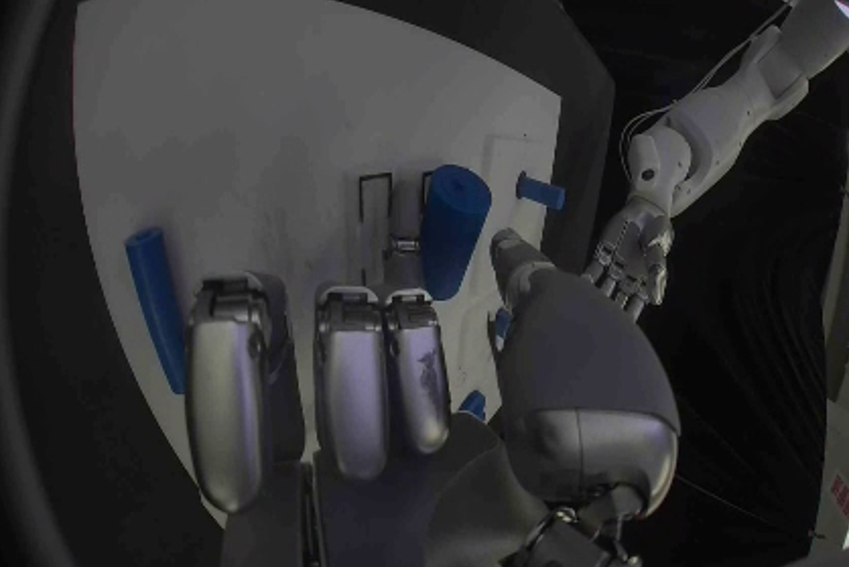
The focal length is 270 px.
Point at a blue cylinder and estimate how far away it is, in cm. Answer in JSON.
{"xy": [458, 206], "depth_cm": 12.4}
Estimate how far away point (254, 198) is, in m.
0.09
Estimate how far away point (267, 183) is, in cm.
9.7
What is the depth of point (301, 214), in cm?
11.2
